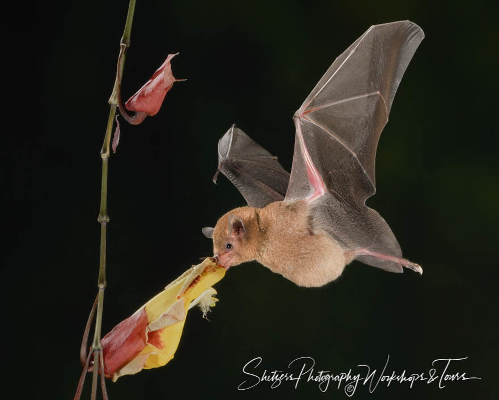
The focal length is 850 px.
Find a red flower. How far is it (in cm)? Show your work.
Position in the image: (151, 94)
Opposite edges: (129, 121), (177, 53)
Span in pixels = √((177 − 129)² + (121 − 53)²) = 83 px
True span ≈ 3.4 cm
Distance = focal length × true span ÷ span in pixels = 850 × 3.4 ÷ 83 = 34.8 cm
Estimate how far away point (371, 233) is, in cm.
43.6
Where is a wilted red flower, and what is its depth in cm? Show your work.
Position in the image: (159, 323)
Opposite edges: (105, 375), (219, 266)
Span in pixels = √((219 − 105)² + (375 − 266)²) = 158 px
True span ≈ 6.8 cm
Distance = focal length × true span ÷ span in pixels = 850 × 6.8 ÷ 158 = 36.6 cm
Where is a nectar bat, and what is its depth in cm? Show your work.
Position in the image: (320, 173)
Opposite edges: (270, 269), (400, 21)
Span in pixels = √((400 − 270)² + (269 − 21)²) = 280 px
True span ≈ 13.8 cm
Distance = focal length × true span ÷ span in pixels = 850 × 13.8 ÷ 280 = 41.9 cm
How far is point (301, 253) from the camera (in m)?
0.413
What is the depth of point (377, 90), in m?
0.416
